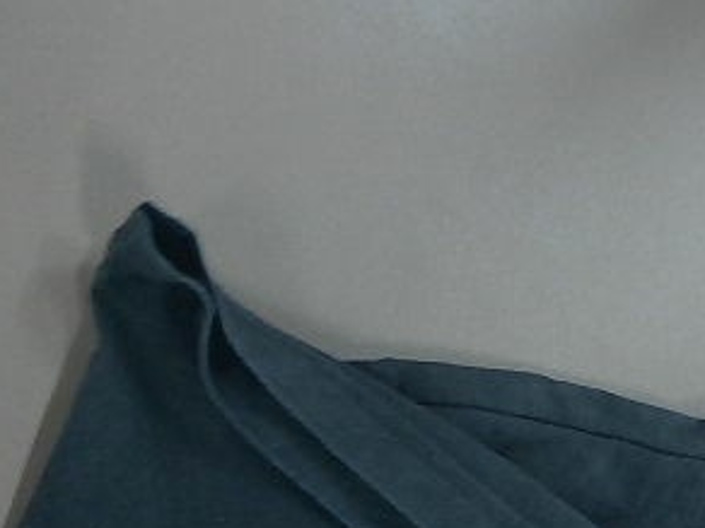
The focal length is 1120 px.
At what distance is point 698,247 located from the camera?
1.282ft

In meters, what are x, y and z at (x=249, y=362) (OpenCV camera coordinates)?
(-0.029, 0.028, 0.314)

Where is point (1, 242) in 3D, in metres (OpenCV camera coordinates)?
(-0.094, -0.006, 0.299)

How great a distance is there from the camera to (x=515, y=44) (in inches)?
14.57

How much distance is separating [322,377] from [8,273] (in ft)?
0.305

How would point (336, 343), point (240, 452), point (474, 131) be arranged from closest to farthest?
point (240, 452), point (336, 343), point (474, 131)

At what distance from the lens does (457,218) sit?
1.162 feet

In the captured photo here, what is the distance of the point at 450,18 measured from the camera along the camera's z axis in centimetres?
36.2

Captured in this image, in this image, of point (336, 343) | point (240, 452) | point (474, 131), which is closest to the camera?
point (240, 452)

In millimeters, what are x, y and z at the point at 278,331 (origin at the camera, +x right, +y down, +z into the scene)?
(-21, 20, 322)

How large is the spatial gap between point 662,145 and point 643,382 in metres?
0.082

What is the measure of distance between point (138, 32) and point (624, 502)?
0.210 metres

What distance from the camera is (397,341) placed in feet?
1.121

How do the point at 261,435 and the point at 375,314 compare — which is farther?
the point at 375,314

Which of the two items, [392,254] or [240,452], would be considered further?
[392,254]

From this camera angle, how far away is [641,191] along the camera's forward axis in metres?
0.384

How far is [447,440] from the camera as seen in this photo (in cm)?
34.0

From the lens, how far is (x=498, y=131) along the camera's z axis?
36.4 centimetres

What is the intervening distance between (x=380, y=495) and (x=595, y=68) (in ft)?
0.531

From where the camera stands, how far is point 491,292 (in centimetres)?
35.7

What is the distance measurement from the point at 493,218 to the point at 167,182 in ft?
0.348

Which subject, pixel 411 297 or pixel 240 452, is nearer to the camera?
pixel 240 452

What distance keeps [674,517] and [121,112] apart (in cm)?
22.0
